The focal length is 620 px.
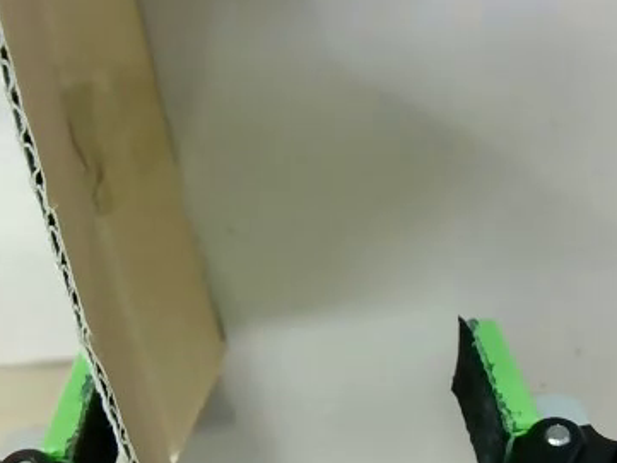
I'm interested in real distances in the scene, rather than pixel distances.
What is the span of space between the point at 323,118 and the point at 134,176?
0.093m

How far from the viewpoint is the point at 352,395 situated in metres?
0.325

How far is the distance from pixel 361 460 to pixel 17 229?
0.756ft

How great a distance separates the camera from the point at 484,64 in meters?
0.263

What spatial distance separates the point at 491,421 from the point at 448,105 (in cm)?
18.5

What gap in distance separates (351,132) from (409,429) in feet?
0.541

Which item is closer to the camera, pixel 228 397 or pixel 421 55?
pixel 421 55

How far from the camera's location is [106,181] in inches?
8.04

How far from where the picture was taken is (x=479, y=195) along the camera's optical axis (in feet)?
0.927

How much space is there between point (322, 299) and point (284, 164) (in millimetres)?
70

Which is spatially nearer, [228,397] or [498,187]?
[498,187]

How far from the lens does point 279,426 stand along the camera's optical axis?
13.26 inches

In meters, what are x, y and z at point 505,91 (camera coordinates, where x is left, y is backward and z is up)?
(-0.089, -0.266, 0.062)

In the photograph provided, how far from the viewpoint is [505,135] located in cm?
27.3

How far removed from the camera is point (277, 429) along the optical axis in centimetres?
33.8

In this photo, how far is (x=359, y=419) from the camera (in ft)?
1.081

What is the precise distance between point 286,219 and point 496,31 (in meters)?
0.131

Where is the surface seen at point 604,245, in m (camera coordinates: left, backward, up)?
(-0.145, -0.283, -0.008)

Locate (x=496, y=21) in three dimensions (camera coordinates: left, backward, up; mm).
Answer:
(-84, -256, 92)

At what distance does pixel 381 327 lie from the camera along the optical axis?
31.0 cm
